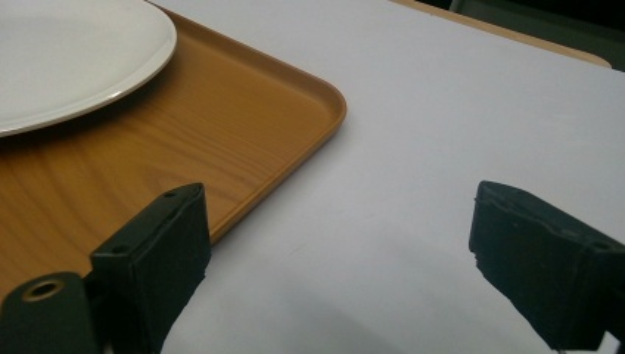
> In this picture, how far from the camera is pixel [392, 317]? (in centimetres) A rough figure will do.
Around 13 cm
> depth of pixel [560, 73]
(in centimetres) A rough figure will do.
Around 31 cm
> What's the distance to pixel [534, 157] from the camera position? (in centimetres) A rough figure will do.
Around 21 cm
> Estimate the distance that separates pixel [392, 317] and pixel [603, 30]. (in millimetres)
Around 1671 mm
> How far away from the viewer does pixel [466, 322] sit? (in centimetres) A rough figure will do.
Around 13 cm
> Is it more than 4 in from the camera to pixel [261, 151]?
Yes
